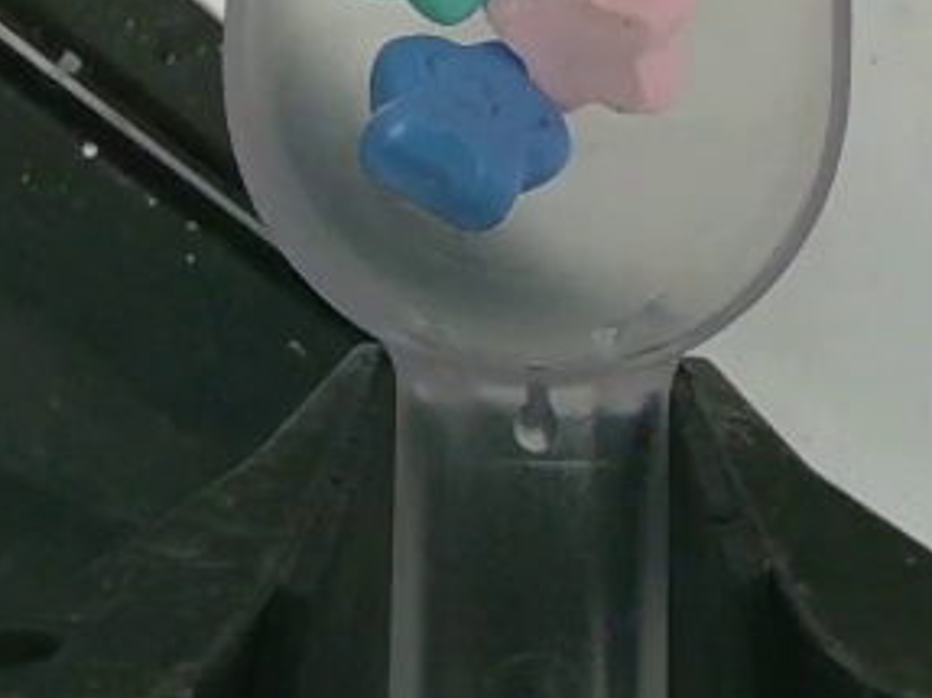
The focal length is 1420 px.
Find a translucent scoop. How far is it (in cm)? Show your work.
Position in the image: (540, 306)
Edge pixels: (254, 194), (823, 194)
Span in the image = 823 - 254 = 569 px
Physical span ≈ 5.3 cm
Depth = focal length × physical span / span in the image = 1420 × 5.3 / 569 = 13.2 cm
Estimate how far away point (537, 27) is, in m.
0.14
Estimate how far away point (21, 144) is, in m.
0.27
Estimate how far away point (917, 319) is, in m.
0.30
